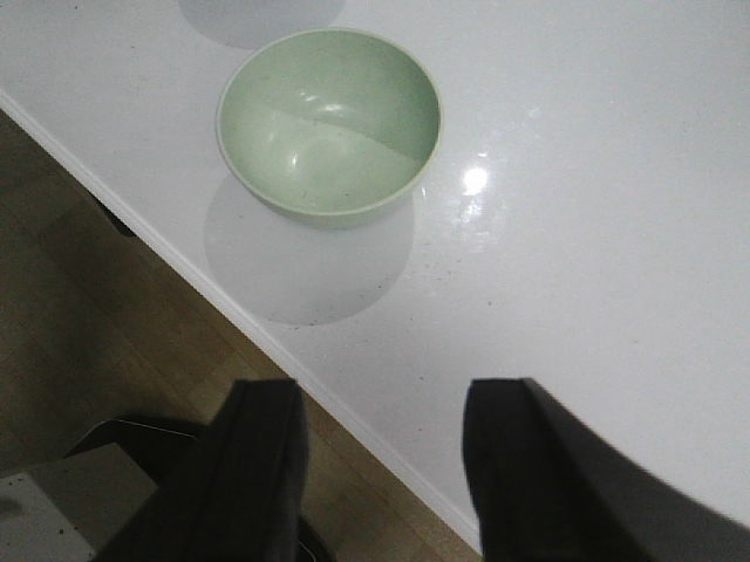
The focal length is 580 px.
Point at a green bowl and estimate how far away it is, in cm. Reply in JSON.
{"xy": [329, 116], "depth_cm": 41.6}
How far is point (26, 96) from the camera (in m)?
0.425
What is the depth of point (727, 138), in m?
0.428
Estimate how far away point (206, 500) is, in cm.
7.7
